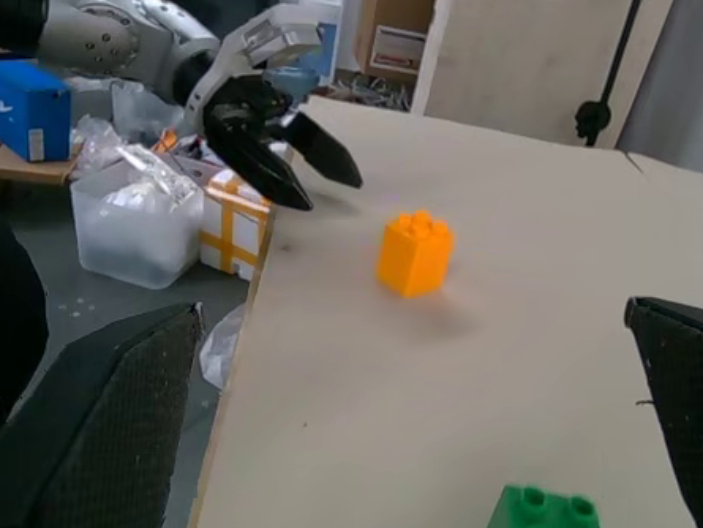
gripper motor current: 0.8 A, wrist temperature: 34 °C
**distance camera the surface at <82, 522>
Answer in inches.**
2.5

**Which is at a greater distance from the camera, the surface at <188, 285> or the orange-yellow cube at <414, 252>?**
surface at <188, 285>

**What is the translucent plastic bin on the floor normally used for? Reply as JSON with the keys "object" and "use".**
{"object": "translucent plastic bin", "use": "storing and carrying things"}

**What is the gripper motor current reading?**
The gripper motor current is 0.8 A.

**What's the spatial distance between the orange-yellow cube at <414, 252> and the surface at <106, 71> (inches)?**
10.1

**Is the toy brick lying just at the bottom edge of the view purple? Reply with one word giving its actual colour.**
Green

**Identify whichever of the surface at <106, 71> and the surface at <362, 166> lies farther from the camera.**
surface at <362, 166>

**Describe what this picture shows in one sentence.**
A pale tabletop holds a couple of toy bricks, with a robot arm with a dark two-fingered gripper reaching over it and boxes and bins cluttering the floor behind.

